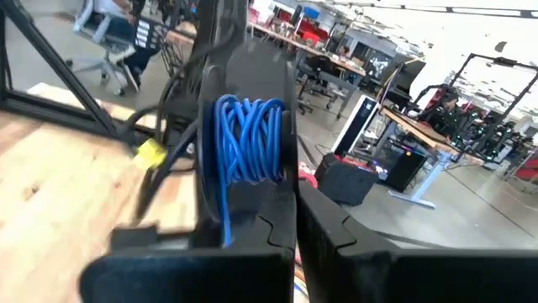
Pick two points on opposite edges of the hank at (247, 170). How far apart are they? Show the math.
Physical size: about 2.7 cm
Endpoints: (218, 170), (282, 170)
Apparent size = 282 - 218 = 64 px
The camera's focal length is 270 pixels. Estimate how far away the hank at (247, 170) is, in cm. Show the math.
Distance from the camera = focal length * physical size / apparent size = 270 * 2.7 / 64 = 11.4 cm
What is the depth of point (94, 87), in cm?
249.8
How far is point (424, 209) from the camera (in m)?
3.173
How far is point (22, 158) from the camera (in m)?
0.469
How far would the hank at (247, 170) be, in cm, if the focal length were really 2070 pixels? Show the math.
Distance from the camera = focal length * physical size / apparent size = 2070 * 2.7 / 64 = 87.3 cm
